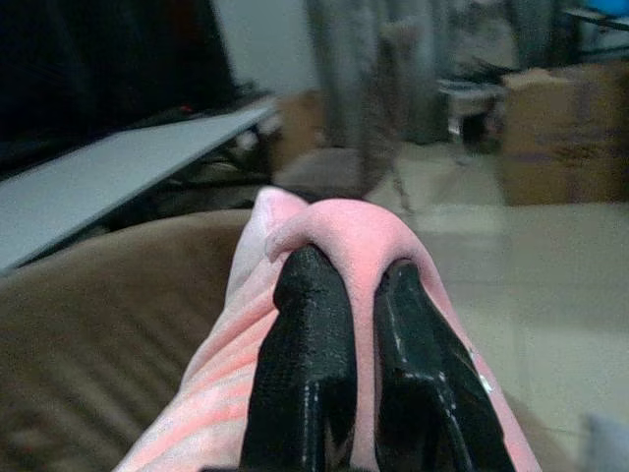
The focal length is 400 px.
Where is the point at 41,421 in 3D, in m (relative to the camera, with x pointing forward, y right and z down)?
(0.439, -0.300, 0.202)

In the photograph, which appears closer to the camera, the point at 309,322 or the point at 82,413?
the point at 309,322

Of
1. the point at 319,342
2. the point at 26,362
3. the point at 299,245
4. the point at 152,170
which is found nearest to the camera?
the point at 319,342

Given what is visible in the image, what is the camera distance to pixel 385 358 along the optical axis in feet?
0.208

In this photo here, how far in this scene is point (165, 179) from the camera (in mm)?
889

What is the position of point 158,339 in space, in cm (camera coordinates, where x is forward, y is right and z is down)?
(54.1, -21.4, 14.0)

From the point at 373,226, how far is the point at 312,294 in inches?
0.86

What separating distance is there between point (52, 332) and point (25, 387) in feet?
0.209

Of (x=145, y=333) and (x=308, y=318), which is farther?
(x=145, y=333)

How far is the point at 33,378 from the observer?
0.448 m

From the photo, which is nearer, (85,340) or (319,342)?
(319,342)

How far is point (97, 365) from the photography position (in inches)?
19.28

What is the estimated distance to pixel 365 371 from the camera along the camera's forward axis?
0.072 m

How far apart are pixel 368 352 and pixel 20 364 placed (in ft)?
1.704

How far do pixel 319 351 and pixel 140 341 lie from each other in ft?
1.750

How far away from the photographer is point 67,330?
1.599 feet

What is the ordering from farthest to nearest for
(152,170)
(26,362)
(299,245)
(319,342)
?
(152,170), (26,362), (299,245), (319,342)

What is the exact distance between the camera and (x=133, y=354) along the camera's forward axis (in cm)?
51.7

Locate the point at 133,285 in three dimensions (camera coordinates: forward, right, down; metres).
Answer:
(0.550, -0.252, 0.068)

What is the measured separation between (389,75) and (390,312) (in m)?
1.236

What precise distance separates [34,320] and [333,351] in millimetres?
541

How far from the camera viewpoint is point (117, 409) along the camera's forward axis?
1.602 ft

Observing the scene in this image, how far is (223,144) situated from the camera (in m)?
1.074
